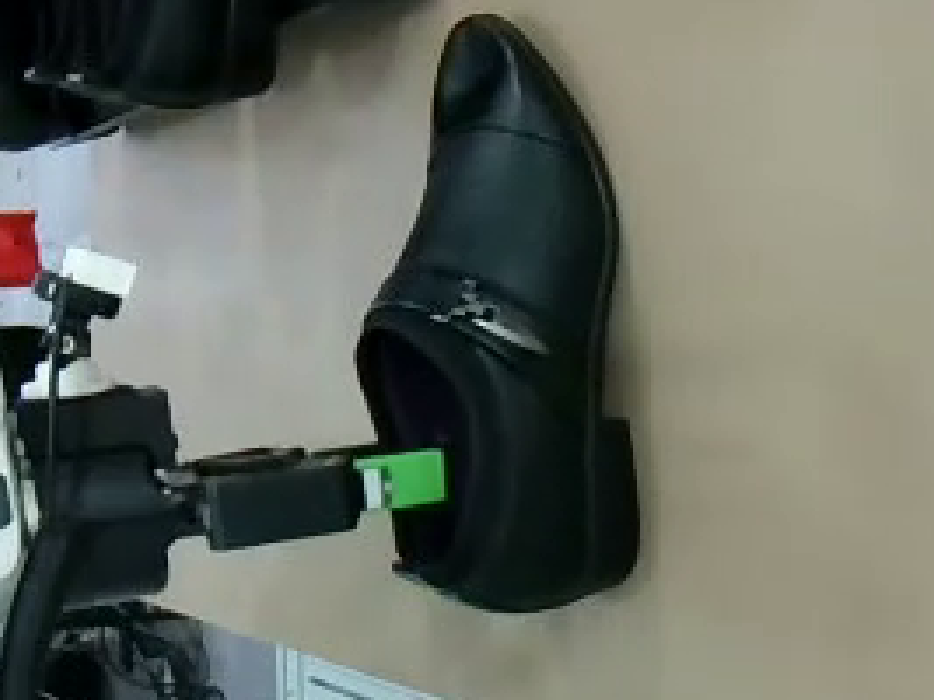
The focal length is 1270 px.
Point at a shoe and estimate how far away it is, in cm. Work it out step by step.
Position in the image: (484, 327)
Opposite edges: (468, 19), (510, 609)
Apparent size = √((510 − 468)² + (609 − 19)²) = 591 px
Physical size ≈ 26.4 cm
Depth = focal length × physical size ÷ apparent size = 1270 × 26.4 ÷ 591 = 56.7 cm
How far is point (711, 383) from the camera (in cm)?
50.2
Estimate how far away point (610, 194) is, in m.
0.55
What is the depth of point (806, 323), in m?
0.46
